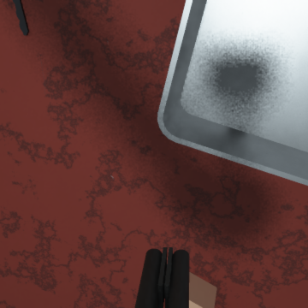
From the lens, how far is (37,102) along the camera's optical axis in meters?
0.340

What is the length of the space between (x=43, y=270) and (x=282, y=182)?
286 mm

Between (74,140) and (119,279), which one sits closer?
(74,140)

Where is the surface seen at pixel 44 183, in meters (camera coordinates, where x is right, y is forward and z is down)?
(-0.111, 0.372, 0.030)

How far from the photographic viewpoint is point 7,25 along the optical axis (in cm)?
32.1

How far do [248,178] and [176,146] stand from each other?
0.071m

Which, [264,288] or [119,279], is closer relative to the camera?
[264,288]

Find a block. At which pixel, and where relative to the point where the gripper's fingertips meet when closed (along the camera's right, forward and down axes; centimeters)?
(201, 293), offset (4.1, 19.3, 9.1)

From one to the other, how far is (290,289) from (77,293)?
23.7 centimetres

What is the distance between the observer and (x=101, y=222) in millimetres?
371

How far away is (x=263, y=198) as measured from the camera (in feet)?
1.030

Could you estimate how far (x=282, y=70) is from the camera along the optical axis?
10.58 inches

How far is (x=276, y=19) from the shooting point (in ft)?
0.845

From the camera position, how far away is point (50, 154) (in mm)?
357

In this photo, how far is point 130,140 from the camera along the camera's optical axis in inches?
12.95

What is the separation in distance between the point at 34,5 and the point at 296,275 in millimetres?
343

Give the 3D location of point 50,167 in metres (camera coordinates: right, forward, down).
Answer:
(-0.102, 0.363, 0.013)
